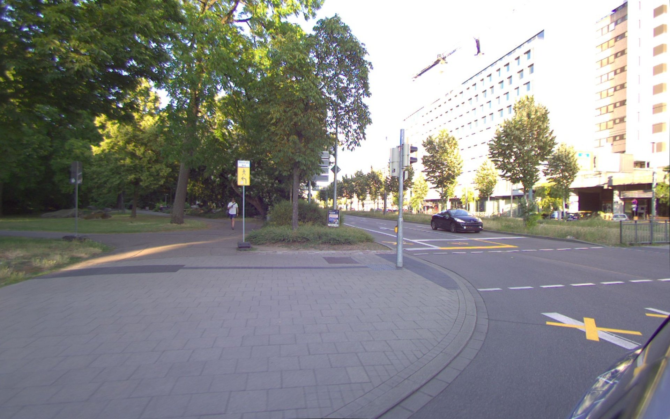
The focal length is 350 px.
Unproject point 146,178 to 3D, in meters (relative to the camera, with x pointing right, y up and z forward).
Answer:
(-16.53, 2.30, 31.08)

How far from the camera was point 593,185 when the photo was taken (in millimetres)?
54437

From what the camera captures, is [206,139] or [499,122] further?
[206,139]

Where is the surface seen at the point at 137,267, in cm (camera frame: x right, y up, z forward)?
(-442, -137, 793)

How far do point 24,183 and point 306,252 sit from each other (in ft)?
114

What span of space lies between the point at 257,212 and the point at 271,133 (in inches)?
970

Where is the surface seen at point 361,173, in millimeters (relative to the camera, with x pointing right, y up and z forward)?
(5341, 5200, 59076)

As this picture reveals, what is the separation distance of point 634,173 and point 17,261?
57863 mm

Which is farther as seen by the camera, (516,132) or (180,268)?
(516,132)

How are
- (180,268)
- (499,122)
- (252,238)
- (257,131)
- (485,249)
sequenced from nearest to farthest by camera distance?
(180,268) < (485,249) < (252,238) < (499,122) < (257,131)

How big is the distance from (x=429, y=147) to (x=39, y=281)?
26.9 meters

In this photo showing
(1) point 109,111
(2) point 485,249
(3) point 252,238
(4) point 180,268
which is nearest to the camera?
(4) point 180,268

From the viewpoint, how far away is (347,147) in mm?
15851

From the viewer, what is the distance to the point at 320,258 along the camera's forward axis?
9894 mm

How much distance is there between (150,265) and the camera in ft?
26.9

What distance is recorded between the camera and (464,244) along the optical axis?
13.9 m

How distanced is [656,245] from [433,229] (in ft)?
35.8

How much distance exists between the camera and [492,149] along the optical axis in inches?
775

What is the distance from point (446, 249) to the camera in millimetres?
12267

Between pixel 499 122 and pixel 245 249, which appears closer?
pixel 245 249

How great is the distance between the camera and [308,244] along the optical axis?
12523mm

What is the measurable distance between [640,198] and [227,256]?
205ft

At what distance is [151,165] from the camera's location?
104ft
